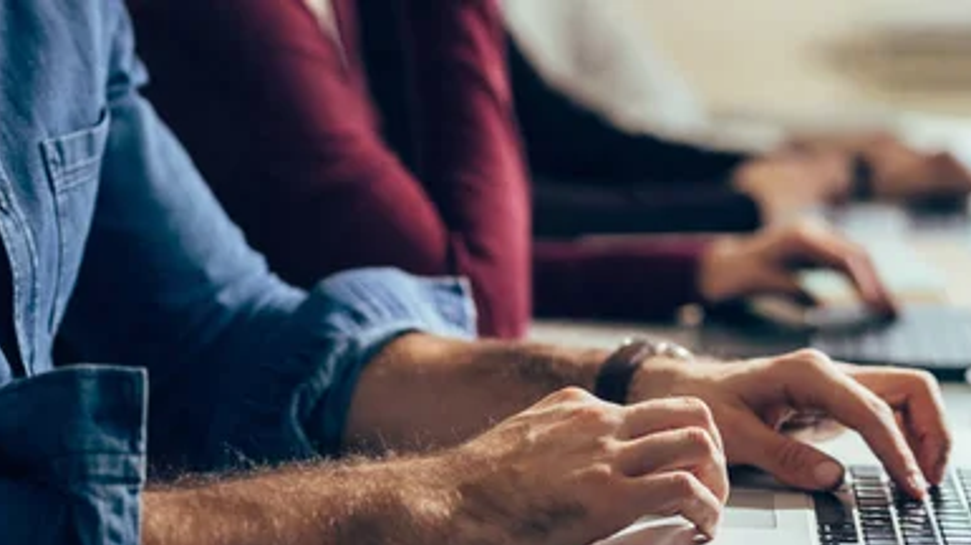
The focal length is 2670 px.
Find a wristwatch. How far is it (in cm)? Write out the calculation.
Position in the image: (631, 367)
Endpoints: (593, 392), (679, 344)
Size in pixels = sqrt((679 - 593)^2 + (392 - 344)^2) = 98 px
Actual size: about 5.4 cm
Depth = focal length * actual size / size in pixels = 2670 * 5.4 / 98 = 147.1 cm
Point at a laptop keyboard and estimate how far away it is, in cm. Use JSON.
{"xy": [934, 526], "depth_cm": 129.0}
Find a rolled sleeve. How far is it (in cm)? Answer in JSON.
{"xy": [31, 498], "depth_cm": 118.2}
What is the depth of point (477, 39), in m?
1.888
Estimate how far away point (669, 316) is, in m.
1.873
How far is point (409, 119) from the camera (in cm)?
190.1
